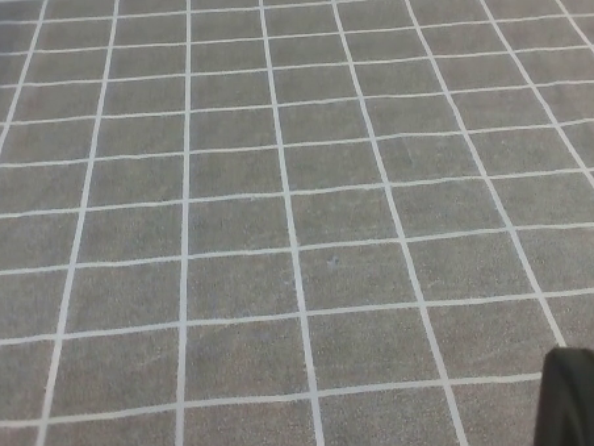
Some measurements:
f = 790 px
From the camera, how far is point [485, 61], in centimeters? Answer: Approx. 49.6 cm.
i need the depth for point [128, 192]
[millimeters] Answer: Approx. 400 mm.
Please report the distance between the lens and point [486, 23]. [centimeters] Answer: Approx. 53.4 cm.
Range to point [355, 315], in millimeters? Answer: Approx. 333 mm.
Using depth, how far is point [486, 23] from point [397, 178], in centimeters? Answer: Approx. 18.7 cm.
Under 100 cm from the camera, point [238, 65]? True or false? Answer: True.
